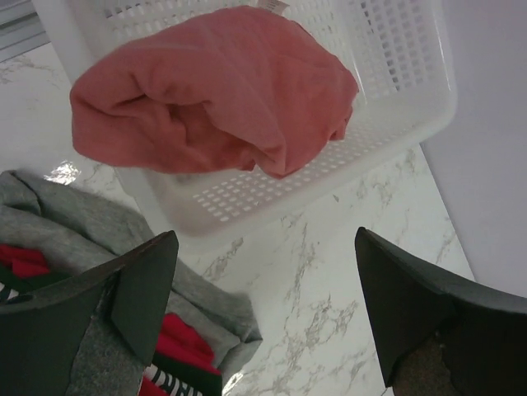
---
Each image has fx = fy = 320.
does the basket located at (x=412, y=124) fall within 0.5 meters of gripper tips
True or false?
true
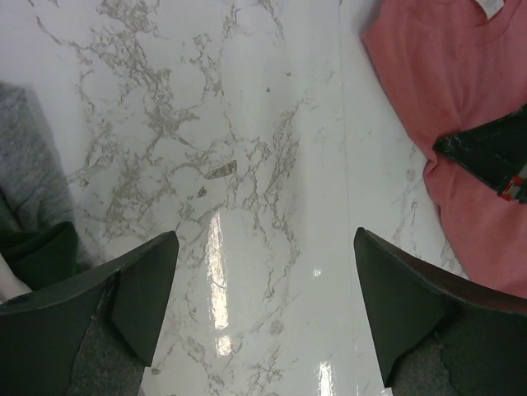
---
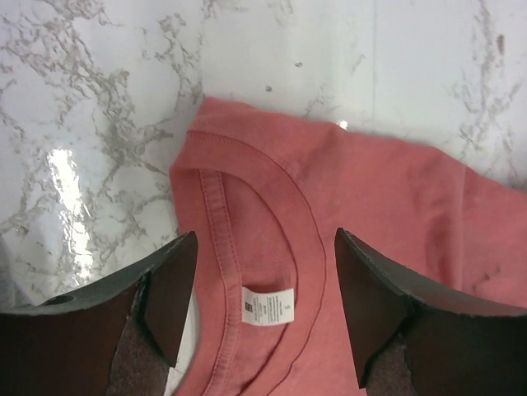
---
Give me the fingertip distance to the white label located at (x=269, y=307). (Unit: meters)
Roughly 0.065 meters.
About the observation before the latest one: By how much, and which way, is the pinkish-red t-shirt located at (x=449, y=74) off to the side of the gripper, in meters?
It comes to 0.186 meters to the right.
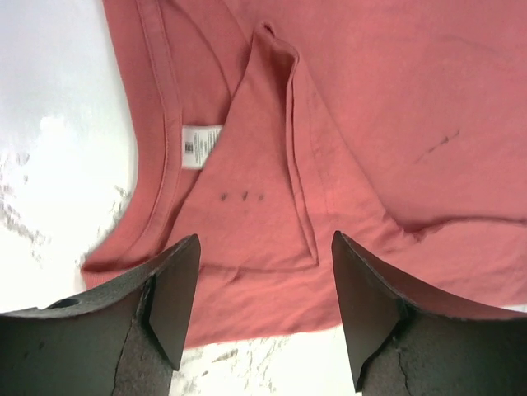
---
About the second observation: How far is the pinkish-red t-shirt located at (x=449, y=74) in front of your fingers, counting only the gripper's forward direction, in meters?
0.224 meters from the fingertips.
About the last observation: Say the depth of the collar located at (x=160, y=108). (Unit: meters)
That's 0.189 meters.
